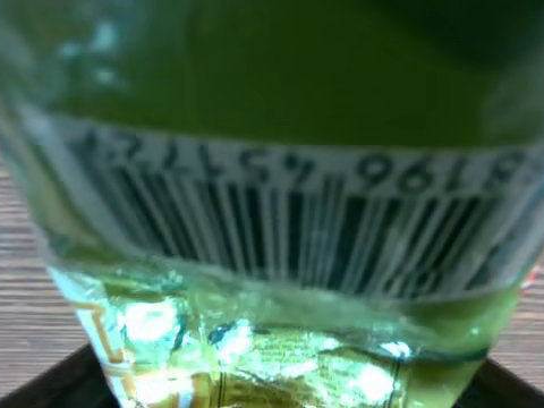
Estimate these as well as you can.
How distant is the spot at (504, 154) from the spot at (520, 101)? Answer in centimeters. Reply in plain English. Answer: Straight-line distance, the spot at (520, 101) to the spot at (504, 154): 1.0 cm.
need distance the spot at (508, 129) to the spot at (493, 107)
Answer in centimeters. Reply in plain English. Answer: A string stretched from the spot at (508, 129) to the spot at (493, 107) would measure 0.6 cm.
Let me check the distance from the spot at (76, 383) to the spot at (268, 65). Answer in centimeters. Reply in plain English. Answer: Straight-line distance, the spot at (76, 383) to the spot at (268, 65): 6.2 cm.
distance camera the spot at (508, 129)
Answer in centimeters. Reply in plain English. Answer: From where the picture was taken, the spot at (508, 129) is about 6.4 cm away.
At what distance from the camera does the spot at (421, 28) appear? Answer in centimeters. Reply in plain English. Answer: Seen from the camera, the spot at (421, 28) lies at a depth of 5.4 cm.
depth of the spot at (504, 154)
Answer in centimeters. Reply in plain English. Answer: From where the picture was taken, the spot at (504, 154) is about 6.6 cm away.
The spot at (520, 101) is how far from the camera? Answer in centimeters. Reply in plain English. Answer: The range from the camera to the spot at (520, 101) is 6.2 cm.
